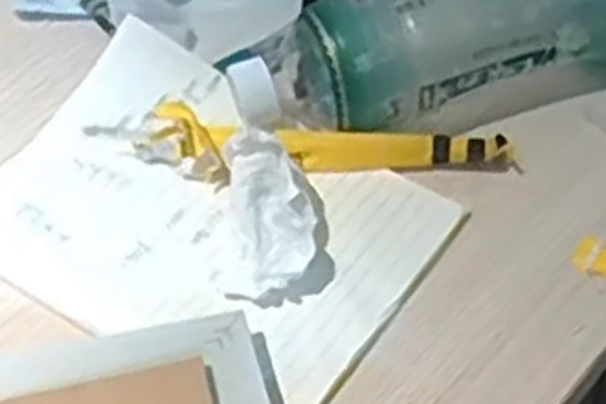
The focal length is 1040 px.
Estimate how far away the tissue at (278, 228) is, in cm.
45.7
